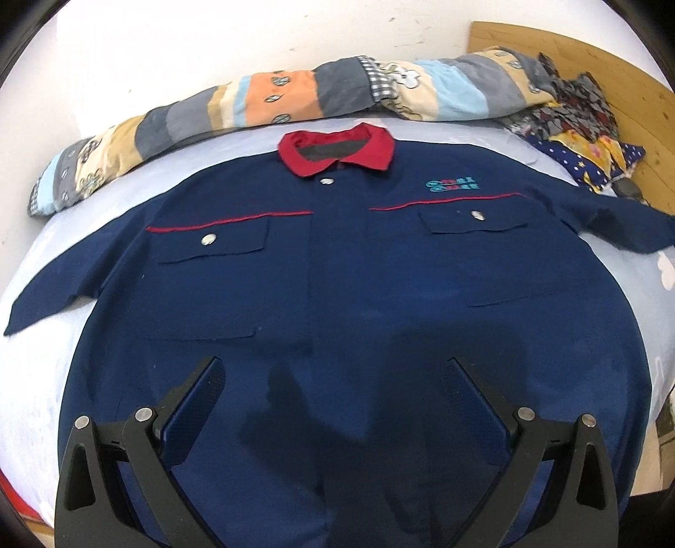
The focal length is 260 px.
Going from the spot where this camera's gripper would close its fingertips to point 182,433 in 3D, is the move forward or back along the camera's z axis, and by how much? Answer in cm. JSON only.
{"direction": "back", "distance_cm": 6.6}

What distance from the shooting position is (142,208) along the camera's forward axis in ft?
0.914

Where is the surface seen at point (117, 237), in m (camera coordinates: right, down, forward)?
(-0.283, -0.059, 0.246)

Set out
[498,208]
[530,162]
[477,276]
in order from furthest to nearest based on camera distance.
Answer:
[530,162] > [498,208] > [477,276]

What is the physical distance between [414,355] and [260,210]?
8.40 inches

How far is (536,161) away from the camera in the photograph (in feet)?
1.226

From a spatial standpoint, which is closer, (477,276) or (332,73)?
(477,276)

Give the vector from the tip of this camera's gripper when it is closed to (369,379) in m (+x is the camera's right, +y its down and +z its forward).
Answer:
(0.021, 0.024, 0.020)

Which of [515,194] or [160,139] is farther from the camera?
[160,139]

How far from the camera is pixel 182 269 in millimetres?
222

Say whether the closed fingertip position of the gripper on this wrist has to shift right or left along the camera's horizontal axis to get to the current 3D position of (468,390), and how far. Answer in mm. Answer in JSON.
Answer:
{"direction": "right", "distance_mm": 50}

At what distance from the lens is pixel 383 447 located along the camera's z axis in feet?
0.405

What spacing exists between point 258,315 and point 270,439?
0.090 metres

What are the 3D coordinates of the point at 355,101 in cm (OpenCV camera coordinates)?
(4.2, -40.0, 47.1)

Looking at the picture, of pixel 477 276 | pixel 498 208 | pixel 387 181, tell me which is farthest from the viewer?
pixel 387 181

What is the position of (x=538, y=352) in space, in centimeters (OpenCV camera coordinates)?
(15.1, 5.2, 14.5)

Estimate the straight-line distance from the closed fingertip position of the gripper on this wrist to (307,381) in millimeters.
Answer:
39

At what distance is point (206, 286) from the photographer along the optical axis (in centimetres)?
20.7

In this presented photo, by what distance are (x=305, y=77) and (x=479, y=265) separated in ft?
1.927

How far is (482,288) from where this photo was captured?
18.6cm

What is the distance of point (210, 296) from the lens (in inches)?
7.84

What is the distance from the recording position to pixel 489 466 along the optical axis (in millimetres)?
106

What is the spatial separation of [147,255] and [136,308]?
73 mm

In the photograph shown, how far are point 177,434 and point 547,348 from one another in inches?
8.96

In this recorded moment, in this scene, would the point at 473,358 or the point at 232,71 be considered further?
the point at 232,71

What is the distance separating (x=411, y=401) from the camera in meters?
0.139

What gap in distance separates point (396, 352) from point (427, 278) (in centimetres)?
7.0
